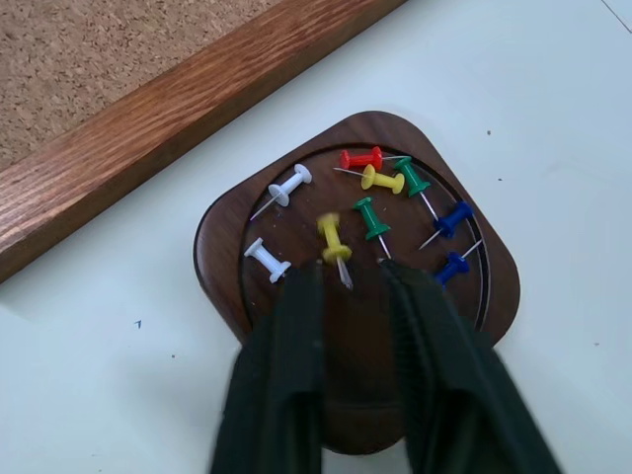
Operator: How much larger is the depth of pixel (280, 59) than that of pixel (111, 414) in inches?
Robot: About 0.9 inches
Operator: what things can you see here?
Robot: i can see white, red, yellow, green and blue pushpins, a dark wooden tray, part of a framed cork board, a white surface and the gripper's dark fingers.
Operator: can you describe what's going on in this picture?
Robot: a dark gripper is reaching over a dark brown wooden tray that holds some colorful pushpins, with its fingers close to a yellow one. the tray sits on a white surface with a few small marks on it. part of a wood-framed cork board shows in the upper left corner.
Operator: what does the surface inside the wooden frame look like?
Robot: speckled brown, like cork
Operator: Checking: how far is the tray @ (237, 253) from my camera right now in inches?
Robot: About 4.7 inches
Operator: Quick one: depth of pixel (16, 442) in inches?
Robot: About 4.1 inches
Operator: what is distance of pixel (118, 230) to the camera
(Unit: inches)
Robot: About 4.8 inches
